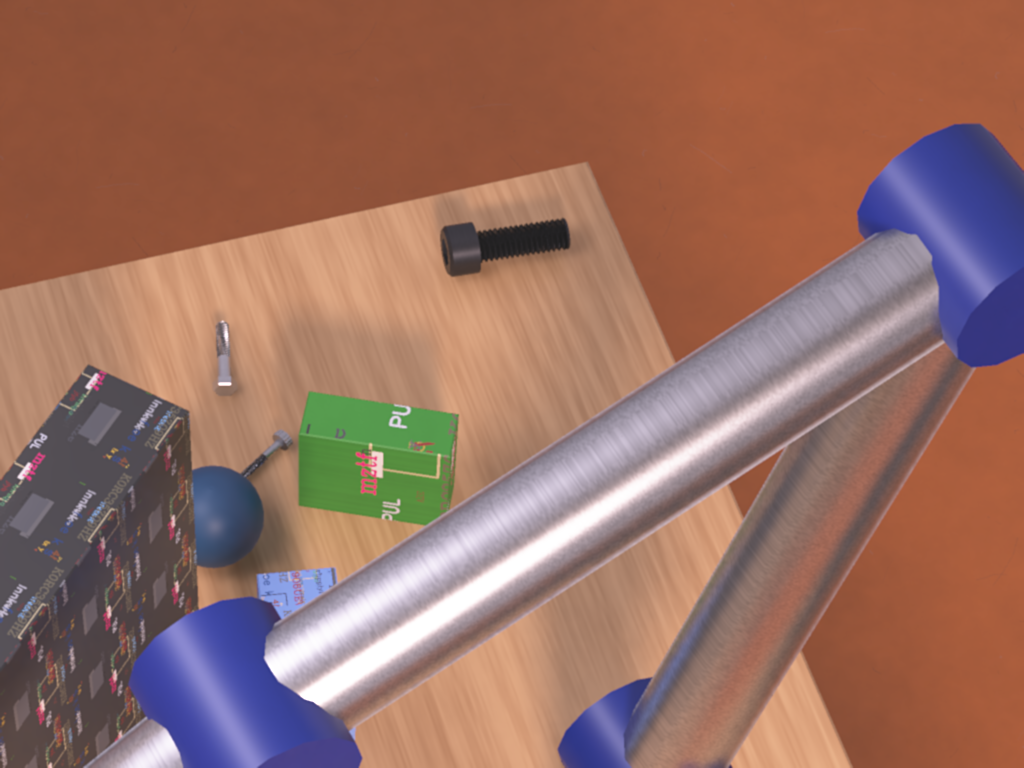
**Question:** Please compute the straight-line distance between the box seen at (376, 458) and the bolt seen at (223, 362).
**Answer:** About 0.14 m apart.

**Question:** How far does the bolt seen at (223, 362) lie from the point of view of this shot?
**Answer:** The bolt seen at (223, 362) sits about 1.88 m away.

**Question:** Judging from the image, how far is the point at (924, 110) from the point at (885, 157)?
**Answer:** Approximately 0.08 m.

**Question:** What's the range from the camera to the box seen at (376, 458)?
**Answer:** About 1.78 m.

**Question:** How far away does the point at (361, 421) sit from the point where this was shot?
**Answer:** Looks like 1.78 m.

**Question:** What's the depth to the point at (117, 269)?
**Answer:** The camera is 1.92 m from the point at (117, 269).

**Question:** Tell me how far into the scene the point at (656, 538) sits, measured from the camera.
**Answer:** It's about 1.83 m away.

